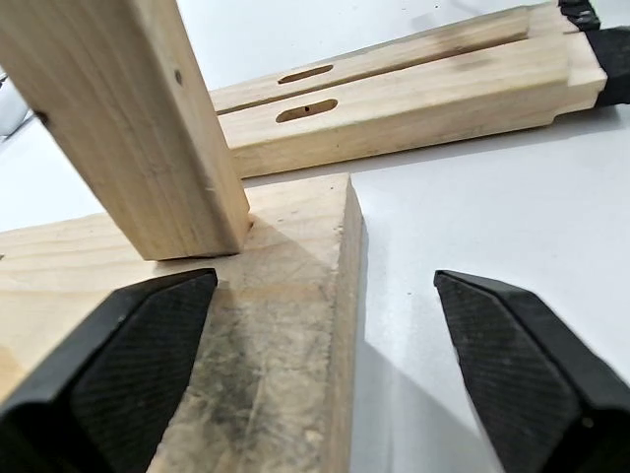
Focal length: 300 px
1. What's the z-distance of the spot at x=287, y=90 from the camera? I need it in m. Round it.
Approx. 0.18 m.
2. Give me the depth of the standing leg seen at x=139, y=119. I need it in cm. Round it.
Approx. 7 cm.
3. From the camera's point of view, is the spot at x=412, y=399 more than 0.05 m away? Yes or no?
Yes.
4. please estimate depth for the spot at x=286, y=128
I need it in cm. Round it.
Approx. 16 cm.
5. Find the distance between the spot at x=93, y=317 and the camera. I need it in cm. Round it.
Approx. 6 cm.
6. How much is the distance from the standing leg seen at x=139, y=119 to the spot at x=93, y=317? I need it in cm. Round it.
Approx. 5 cm.
